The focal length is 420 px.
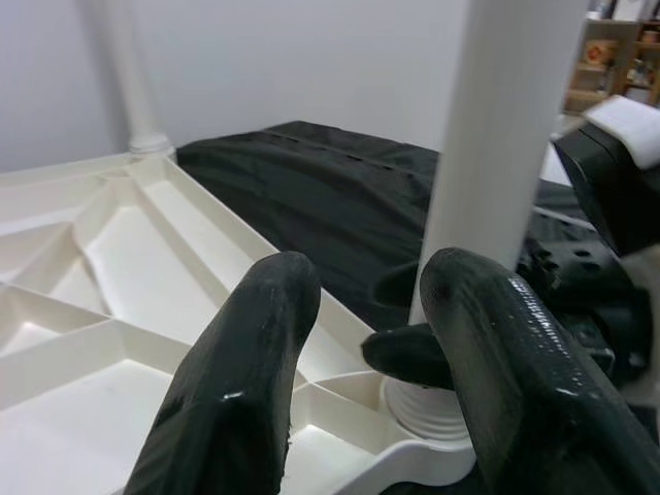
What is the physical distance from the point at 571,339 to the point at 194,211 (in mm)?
389

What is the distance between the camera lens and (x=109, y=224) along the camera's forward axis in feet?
1.313

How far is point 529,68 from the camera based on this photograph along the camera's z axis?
0.137 meters

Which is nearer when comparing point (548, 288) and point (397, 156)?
point (548, 288)

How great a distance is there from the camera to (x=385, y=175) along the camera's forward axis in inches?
20.07

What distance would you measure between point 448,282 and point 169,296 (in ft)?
0.823

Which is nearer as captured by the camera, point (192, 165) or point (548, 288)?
point (548, 288)

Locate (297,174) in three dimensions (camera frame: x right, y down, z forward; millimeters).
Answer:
(-45, -90, 510)

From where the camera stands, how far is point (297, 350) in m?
0.080

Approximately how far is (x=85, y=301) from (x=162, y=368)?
0.333 feet

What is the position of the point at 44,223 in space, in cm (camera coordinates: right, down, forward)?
(-26.4, -2.5, 38.2)

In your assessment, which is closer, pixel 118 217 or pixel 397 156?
pixel 118 217

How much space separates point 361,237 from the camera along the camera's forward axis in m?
0.380

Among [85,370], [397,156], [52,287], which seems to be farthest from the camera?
[397,156]

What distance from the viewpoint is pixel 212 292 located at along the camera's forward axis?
297 mm

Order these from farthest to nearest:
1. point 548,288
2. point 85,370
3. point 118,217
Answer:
1. point 118,217
2. point 85,370
3. point 548,288

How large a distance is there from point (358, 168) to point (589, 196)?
393mm

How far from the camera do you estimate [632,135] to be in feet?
0.455

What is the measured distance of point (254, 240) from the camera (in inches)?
13.17

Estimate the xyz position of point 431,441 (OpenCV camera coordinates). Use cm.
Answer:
(4.2, 8.3, 18.4)

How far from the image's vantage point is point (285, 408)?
68mm

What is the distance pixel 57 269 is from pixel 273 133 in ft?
1.397
